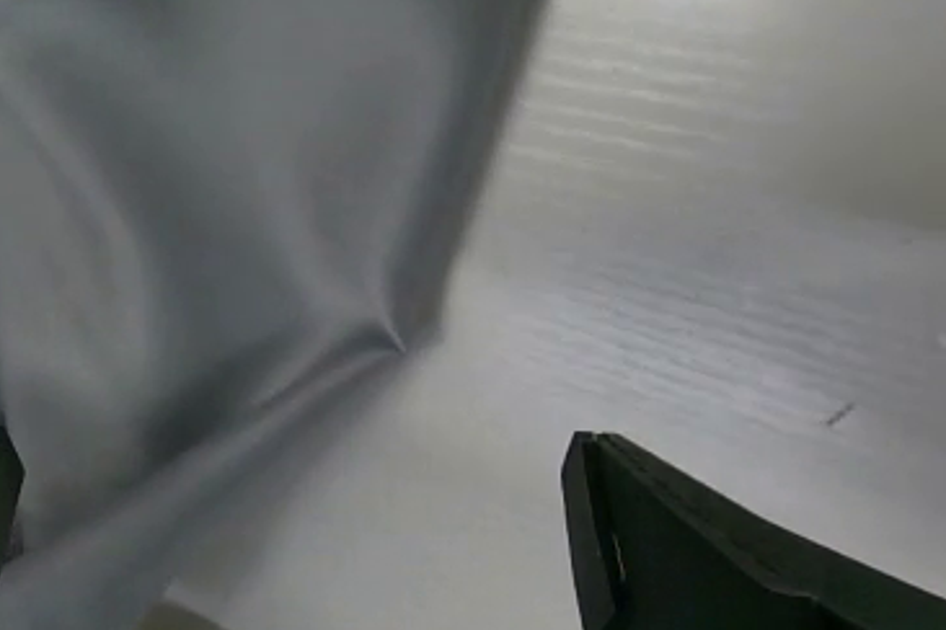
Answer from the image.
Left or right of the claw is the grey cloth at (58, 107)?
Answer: Left, that's it.
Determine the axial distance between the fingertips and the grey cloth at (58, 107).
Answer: About 13.1 cm, forward only.
